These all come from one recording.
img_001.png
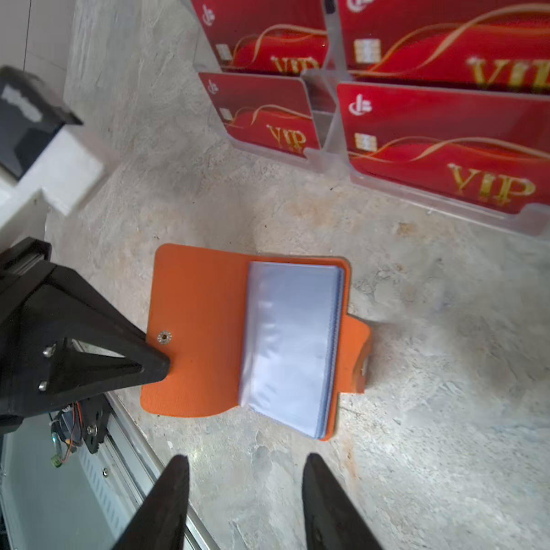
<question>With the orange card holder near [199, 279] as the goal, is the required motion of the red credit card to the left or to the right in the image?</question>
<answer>left</answer>
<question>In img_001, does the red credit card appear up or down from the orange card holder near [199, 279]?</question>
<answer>up</answer>
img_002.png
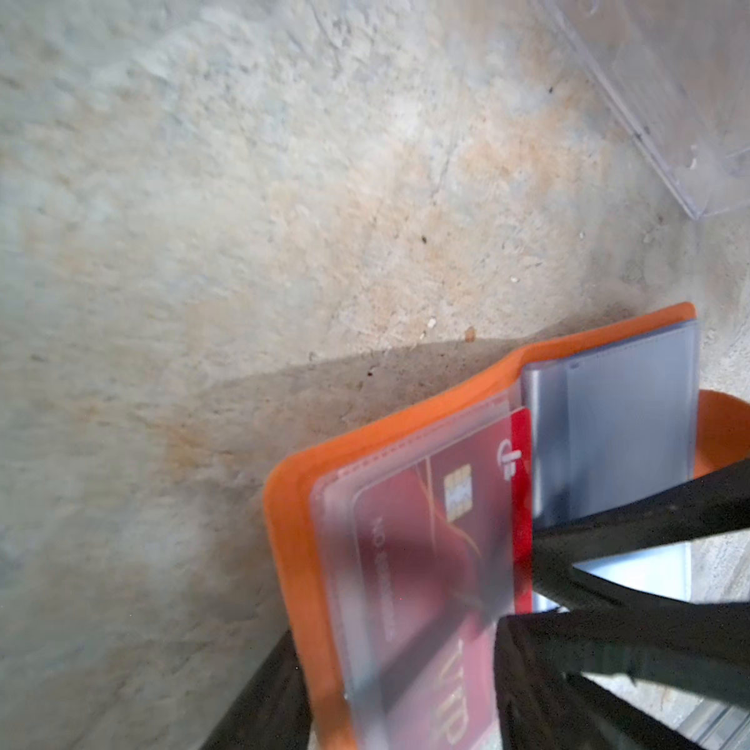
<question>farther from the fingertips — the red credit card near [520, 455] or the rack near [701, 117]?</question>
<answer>the rack</answer>
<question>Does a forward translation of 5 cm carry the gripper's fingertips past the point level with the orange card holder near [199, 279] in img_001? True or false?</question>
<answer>false</answer>
